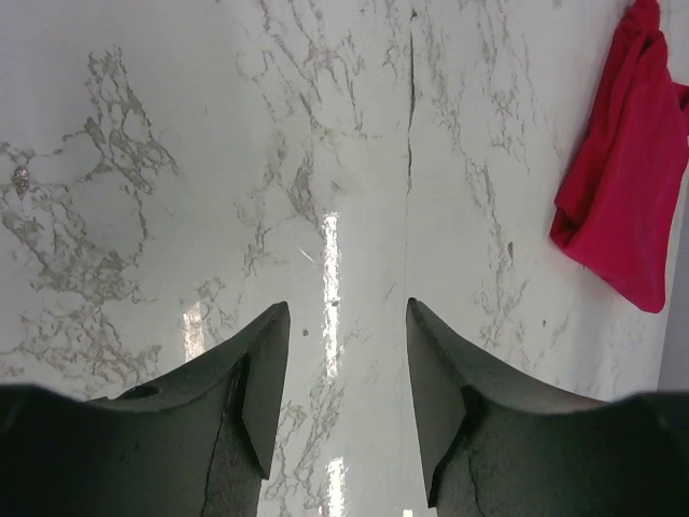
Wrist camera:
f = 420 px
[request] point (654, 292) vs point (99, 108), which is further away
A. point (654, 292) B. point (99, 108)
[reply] A
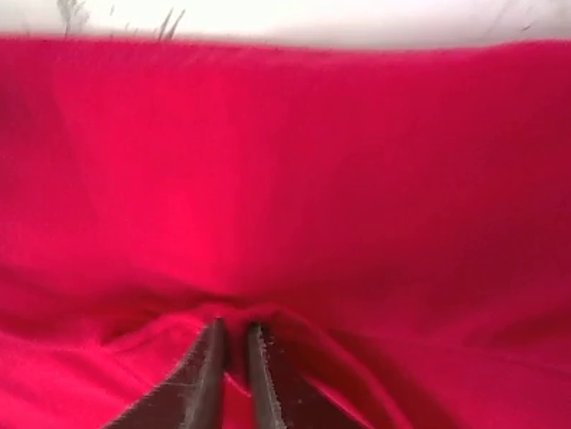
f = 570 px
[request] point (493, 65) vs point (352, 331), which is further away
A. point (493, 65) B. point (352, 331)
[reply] B
